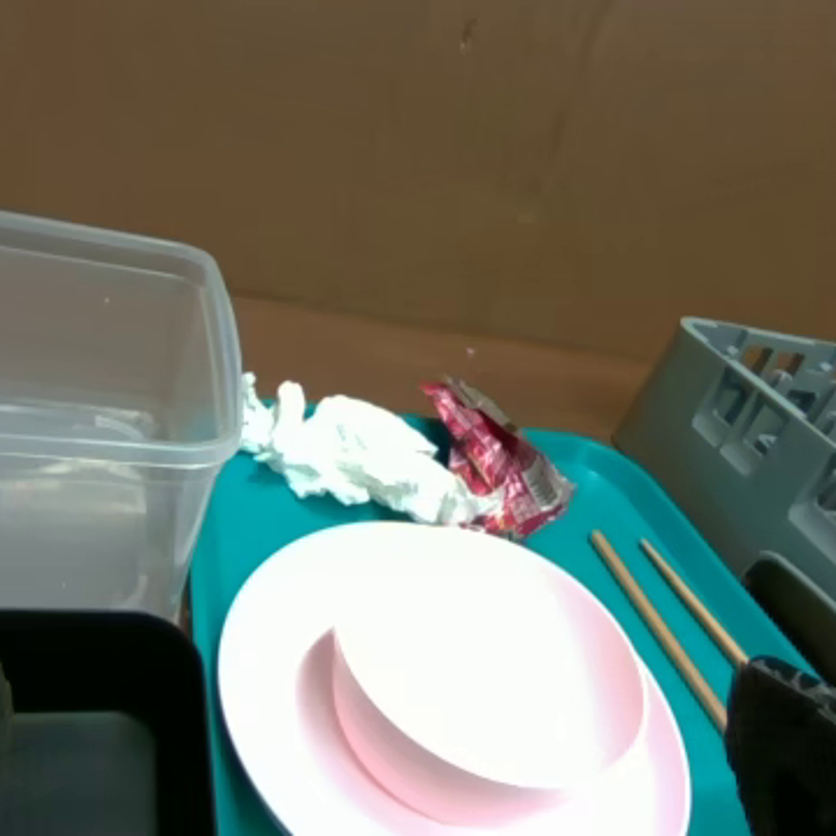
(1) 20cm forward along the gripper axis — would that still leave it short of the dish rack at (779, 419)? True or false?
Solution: true
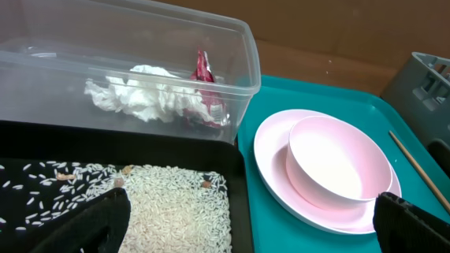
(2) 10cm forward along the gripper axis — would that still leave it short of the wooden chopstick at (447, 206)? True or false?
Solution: true
